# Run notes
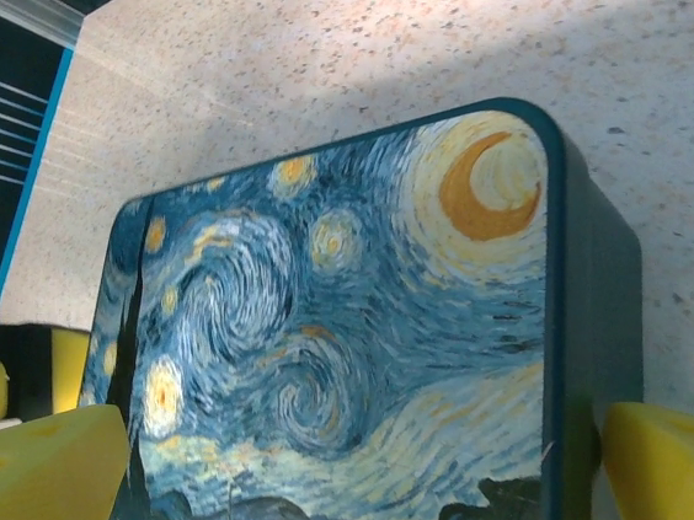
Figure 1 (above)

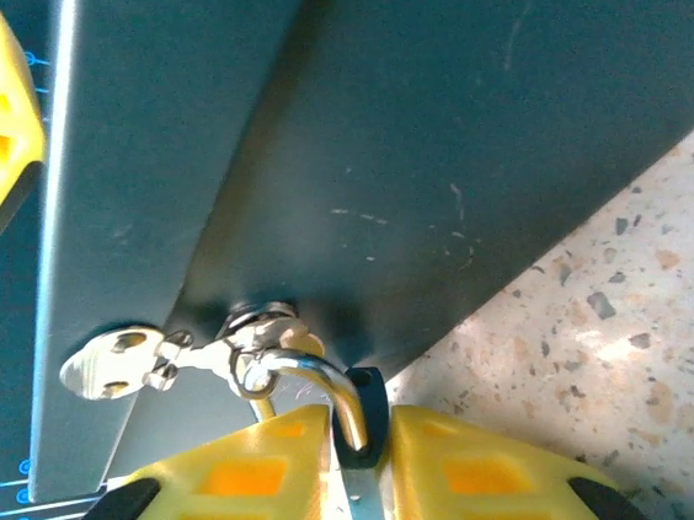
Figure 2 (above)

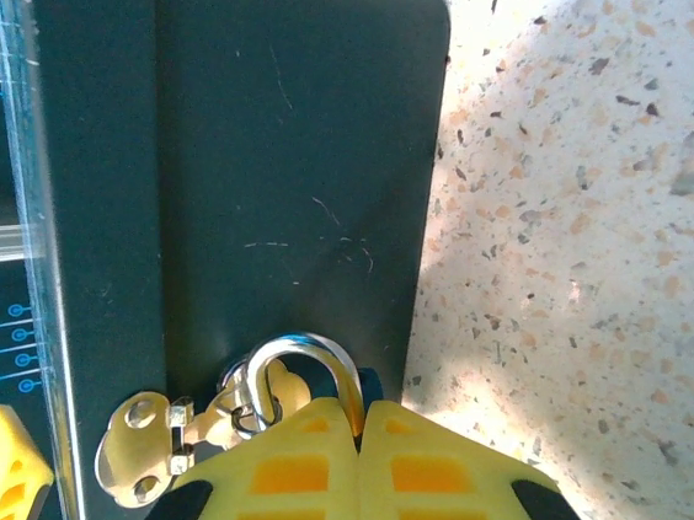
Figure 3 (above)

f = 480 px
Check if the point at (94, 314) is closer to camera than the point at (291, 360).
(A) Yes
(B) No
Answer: A
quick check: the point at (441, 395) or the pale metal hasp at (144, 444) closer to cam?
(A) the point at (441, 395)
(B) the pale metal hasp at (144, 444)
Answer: B
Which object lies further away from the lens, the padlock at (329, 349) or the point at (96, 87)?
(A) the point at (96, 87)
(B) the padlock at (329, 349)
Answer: B
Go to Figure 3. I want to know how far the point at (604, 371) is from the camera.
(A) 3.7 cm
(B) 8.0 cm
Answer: B
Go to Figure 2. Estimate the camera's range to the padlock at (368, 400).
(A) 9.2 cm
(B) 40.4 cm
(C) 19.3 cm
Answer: A
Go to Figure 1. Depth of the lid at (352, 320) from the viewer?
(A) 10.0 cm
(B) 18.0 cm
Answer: A
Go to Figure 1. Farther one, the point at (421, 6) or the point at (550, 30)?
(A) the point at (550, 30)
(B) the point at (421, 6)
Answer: B
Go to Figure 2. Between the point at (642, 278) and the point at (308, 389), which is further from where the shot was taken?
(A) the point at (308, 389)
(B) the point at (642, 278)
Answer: A
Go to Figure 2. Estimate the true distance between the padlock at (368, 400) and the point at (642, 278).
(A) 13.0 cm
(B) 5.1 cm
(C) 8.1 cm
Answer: B
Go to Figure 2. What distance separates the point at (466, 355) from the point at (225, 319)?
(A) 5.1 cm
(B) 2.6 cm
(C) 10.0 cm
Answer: A
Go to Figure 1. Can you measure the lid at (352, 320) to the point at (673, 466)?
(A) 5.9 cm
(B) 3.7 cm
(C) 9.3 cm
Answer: A
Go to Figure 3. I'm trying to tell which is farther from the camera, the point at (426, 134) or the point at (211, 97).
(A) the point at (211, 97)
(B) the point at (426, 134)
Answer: B
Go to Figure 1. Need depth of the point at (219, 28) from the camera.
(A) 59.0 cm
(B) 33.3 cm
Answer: B
